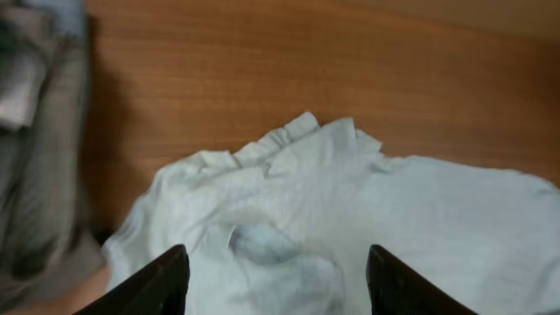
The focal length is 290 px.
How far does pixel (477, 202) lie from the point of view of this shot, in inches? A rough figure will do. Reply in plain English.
Relative to the camera, pixel (477, 202) sits at a depth of 15 in.

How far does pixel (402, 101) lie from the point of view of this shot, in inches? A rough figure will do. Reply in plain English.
Relative to the camera, pixel (402, 101) sits at a depth of 16 in.

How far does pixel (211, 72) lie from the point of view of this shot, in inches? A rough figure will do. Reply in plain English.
Relative to the camera, pixel (211, 72) sits at a depth of 13 in.

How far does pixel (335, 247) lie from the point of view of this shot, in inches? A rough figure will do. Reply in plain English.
Relative to the camera, pixel (335, 247) sits at a depth of 12 in.

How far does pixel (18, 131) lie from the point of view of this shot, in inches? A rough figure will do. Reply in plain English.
Relative to the camera, pixel (18, 131) sits at a depth of 8 in.

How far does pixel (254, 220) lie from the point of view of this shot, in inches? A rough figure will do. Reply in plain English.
Relative to the camera, pixel (254, 220) sits at a depth of 12 in.

